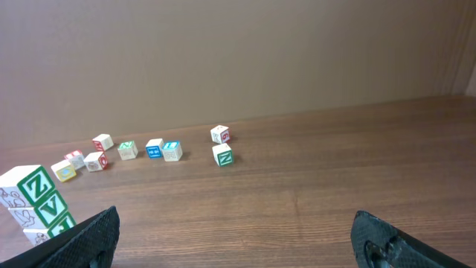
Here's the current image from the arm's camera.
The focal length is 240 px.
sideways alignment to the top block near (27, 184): 0.196 m left
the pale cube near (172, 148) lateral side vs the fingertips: Left
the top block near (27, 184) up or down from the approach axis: Down
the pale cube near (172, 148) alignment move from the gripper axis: 0.129 m left, 0.158 m down
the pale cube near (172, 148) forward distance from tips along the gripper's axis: 0.356 m
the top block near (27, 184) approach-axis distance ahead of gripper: 0.110 m
